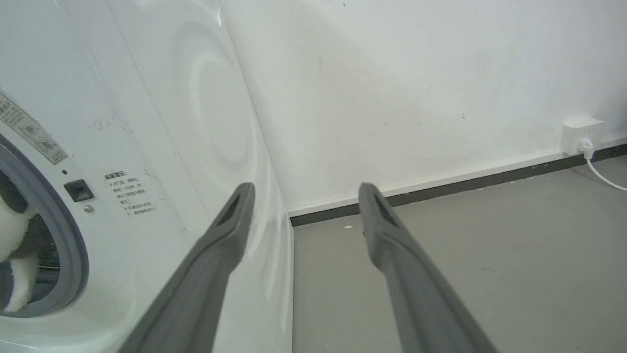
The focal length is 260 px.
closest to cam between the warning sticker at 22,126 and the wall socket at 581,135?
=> the warning sticker
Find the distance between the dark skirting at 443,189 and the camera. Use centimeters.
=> 85.8 cm
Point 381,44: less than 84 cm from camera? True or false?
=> true
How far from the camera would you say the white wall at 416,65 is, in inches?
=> 27.3 in
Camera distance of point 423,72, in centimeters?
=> 70.1 cm
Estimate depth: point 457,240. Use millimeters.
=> 710 mm
